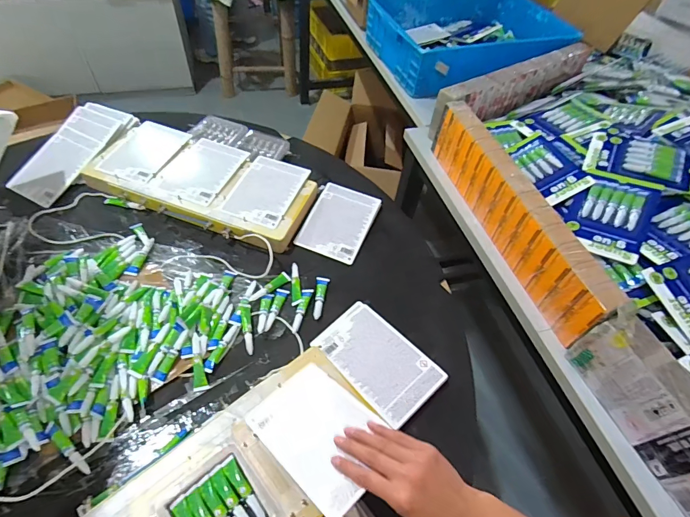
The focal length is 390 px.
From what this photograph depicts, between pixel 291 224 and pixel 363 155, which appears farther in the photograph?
pixel 363 155

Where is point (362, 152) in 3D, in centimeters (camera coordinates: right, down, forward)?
(6.7, -42.6, 158.5)

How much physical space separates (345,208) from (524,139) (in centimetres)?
39.6

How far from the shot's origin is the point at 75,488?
44.2 centimetres

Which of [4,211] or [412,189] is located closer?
[4,211]

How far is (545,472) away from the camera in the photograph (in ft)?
4.194

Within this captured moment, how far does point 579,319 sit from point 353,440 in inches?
15.08

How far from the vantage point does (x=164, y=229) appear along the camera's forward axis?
69.8 cm

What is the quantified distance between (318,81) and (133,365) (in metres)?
2.429

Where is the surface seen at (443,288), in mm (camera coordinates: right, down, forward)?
(173, 54, 693)

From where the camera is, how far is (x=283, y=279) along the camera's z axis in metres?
0.653

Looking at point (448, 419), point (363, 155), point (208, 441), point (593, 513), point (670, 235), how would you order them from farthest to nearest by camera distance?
point (363, 155), point (593, 513), point (670, 235), point (448, 419), point (208, 441)

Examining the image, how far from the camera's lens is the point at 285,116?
7.981ft

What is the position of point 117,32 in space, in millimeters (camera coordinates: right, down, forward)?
(-1180, -1166, 1985)

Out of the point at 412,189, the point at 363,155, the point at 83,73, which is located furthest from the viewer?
the point at 83,73

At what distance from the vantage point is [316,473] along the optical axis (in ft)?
1.340

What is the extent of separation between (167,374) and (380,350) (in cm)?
30.8

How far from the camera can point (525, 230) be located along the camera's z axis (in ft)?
2.174

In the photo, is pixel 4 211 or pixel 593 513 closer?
pixel 4 211

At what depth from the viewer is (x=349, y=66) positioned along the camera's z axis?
7.800 ft

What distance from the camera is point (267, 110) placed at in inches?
94.67

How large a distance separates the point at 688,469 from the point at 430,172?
25.40 inches

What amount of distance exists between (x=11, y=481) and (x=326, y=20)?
2619 mm
